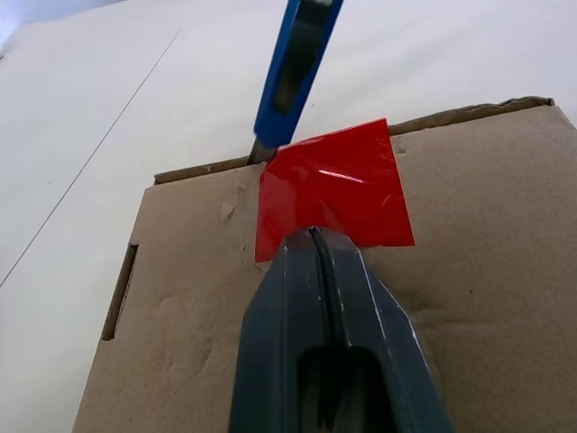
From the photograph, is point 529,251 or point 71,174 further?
point 71,174

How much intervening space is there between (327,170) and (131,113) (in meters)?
0.264

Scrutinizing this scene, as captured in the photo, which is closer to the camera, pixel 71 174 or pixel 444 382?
pixel 444 382

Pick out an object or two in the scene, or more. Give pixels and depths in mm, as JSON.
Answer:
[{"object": "red tape", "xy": [333, 190], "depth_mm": 109}, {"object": "box", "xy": [487, 271], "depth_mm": 89}]

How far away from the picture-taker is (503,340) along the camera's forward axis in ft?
0.258

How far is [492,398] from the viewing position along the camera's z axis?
0.073 meters

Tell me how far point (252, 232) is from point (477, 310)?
68mm

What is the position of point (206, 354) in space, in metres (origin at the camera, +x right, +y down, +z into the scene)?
(-0.022, 0.038, 0.097)

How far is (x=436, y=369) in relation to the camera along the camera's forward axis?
0.078m

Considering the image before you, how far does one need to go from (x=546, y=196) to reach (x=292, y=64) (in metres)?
0.081

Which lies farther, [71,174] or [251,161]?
[71,174]

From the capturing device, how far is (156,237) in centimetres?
12.8

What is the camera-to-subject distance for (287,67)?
10.6cm

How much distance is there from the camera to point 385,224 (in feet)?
0.328

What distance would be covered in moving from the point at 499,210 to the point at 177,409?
0.330 ft

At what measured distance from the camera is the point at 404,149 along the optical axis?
0.384ft

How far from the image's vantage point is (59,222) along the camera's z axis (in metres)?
0.240

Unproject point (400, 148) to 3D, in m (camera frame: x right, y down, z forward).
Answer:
(0.037, -0.022, 0.117)
